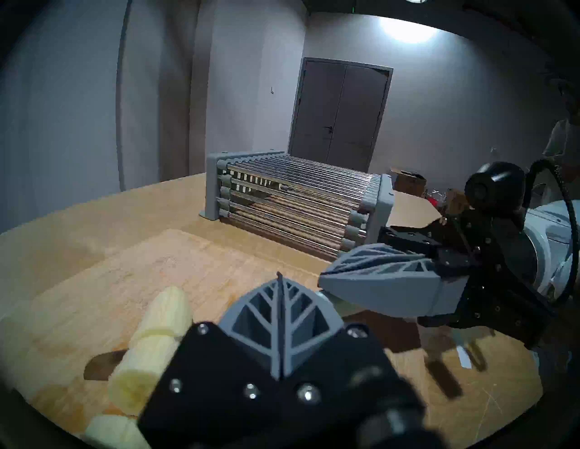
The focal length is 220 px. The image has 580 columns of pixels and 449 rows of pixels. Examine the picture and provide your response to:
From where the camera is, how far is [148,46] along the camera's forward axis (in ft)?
4.062

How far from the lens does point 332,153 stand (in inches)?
160.98

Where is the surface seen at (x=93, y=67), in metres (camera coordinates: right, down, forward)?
(-0.956, -0.777, 0.835)

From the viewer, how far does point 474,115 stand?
119.32 inches

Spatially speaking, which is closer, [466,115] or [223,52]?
[223,52]

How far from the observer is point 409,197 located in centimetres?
69.2

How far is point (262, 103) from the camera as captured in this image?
302.1 centimetres

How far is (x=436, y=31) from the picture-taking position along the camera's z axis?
2.811m

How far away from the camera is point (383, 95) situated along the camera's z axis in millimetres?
3471

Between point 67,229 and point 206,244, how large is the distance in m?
0.182

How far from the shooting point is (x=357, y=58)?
11.293 feet

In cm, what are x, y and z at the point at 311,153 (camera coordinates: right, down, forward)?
(50.6, -134.3, 422.2)

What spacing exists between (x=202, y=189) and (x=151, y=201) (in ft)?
0.360

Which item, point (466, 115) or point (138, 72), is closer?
point (138, 72)

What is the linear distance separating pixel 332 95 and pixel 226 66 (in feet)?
8.462

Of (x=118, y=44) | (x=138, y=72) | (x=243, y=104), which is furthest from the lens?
(x=243, y=104)

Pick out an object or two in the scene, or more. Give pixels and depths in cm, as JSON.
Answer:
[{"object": "banana", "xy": [150, 344], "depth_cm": 9.0}]

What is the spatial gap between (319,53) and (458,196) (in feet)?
11.043
